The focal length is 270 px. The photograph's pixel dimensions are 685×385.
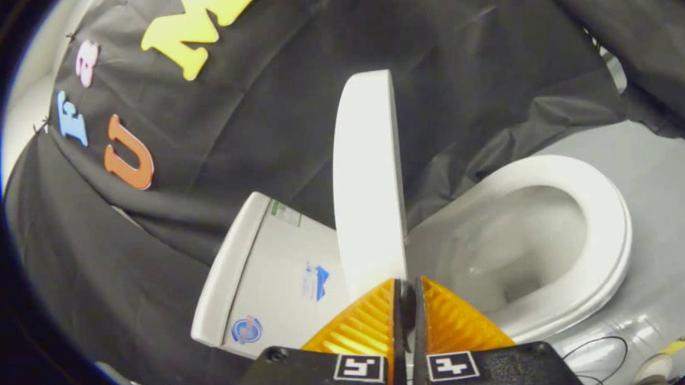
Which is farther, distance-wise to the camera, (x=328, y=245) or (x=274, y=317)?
(x=328, y=245)

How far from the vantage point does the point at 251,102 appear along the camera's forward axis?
83.8cm

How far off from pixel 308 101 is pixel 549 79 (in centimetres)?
86.3

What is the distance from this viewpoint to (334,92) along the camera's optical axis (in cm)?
84.1

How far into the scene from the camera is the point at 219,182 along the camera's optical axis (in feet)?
3.260

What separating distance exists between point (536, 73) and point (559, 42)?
0.563 feet

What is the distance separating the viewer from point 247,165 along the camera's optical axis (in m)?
0.968

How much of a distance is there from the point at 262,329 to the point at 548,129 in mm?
1108

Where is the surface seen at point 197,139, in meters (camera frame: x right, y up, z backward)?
(-0.554, 0.202, -0.887)

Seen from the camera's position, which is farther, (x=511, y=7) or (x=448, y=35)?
(x=448, y=35)

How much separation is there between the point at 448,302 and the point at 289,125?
2.899ft

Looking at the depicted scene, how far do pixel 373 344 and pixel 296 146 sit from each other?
91.5 centimetres

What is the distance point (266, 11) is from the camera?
25.40 inches

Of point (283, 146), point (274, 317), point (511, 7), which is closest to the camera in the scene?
point (274, 317)

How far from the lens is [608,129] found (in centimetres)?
53.9

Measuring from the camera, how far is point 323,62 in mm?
778

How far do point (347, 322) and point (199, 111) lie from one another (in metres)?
0.971

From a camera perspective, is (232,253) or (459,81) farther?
(459,81)

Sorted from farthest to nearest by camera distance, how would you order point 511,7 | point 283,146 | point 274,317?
point 283,146
point 511,7
point 274,317

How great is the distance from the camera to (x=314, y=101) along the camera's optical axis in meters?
0.857

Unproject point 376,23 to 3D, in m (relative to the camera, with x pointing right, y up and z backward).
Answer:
(0.072, 0.607, -0.696)

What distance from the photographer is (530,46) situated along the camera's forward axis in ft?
1.996

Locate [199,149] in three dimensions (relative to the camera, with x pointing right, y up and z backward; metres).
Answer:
(-0.549, 0.167, -0.908)
